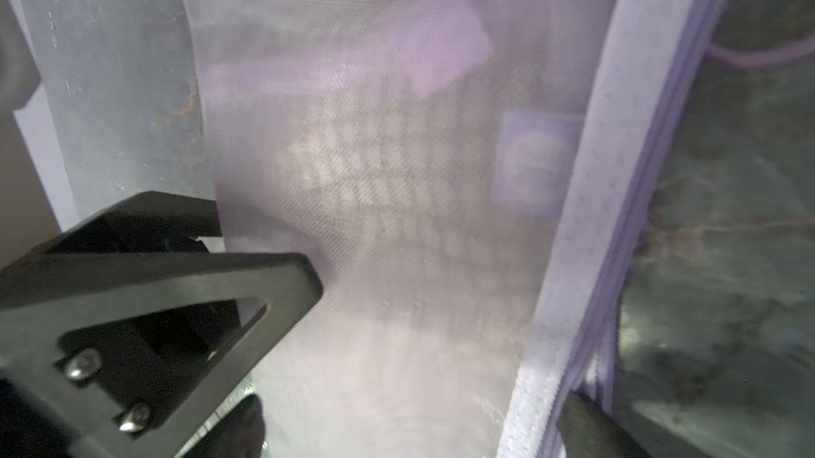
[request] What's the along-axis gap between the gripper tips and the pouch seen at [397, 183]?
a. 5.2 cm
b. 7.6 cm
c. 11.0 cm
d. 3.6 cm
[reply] d
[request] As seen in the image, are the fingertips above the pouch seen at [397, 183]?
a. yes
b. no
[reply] b
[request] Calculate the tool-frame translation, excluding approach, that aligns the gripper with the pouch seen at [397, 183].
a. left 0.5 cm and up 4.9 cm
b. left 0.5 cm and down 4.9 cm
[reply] a
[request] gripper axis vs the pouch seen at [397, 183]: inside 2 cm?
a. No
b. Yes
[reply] a
